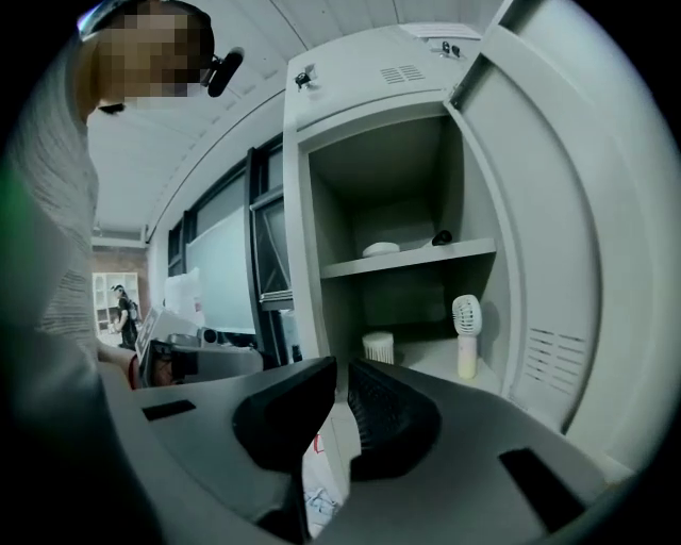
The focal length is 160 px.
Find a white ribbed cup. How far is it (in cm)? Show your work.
Location: (378, 348)
Edge pixels: (364, 347), (393, 347)
Apparent size = 393 - 364 = 29 px
Real size ≈ 4.9 cm
Depth = focal length * real size / apparent size = 160 * 4.9 / 29 = 27.0 cm
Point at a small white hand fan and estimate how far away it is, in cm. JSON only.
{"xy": [467, 335], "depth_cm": 19.6}
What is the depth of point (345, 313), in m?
0.397
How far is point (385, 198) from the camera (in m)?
0.511
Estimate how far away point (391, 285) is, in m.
0.558
